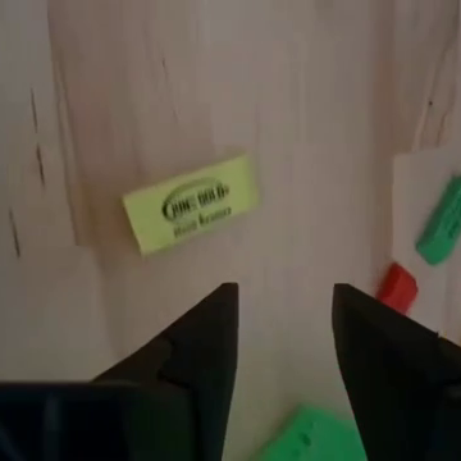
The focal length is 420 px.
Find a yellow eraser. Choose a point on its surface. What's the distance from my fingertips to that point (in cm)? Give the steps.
Where the fingertips would meet: at (293, 306), depth ≈ 11.0 cm
Yellow eraser: at (177, 209), depth ≈ 13.8 cm
Forward = object depth - fingertip depth = 13.8 - 11.0 = 2.8 cm
Right of the fingertips ≈ -3.6 cm
Down from the fingertips ≈ -2.7 cm
Total distance = sqrt(forward^2 + right^2 + down^2) = sqrt(2.8^2 + (-3.6)^2 + (-2.7)^2) = 5.3 cm
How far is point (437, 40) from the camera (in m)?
0.194
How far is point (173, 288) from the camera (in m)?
0.148
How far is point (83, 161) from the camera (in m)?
0.124
